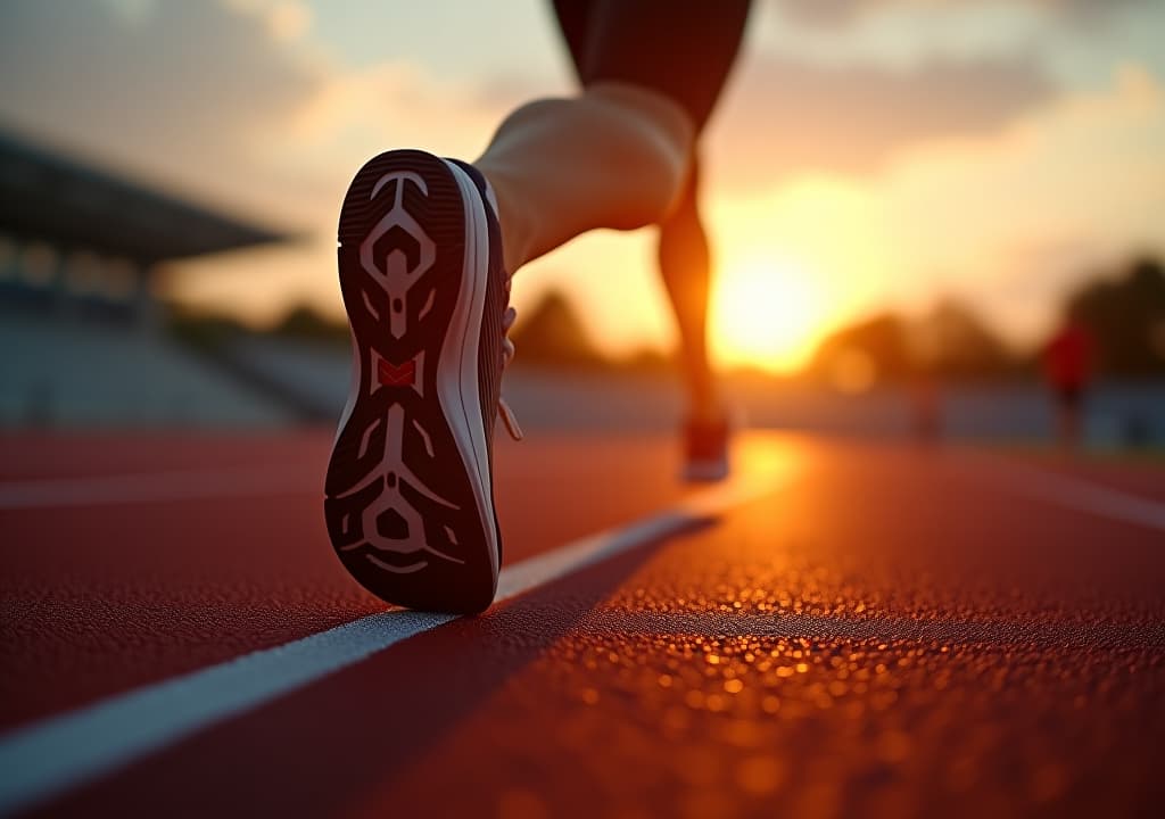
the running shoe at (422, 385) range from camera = 81.1 cm
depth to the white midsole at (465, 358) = 82.7 cm
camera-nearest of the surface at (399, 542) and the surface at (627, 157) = The surface at (399, 542)
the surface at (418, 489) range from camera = 79.4 cm
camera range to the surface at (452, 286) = 81.7 cm
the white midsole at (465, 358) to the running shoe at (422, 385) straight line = 3.3 cm
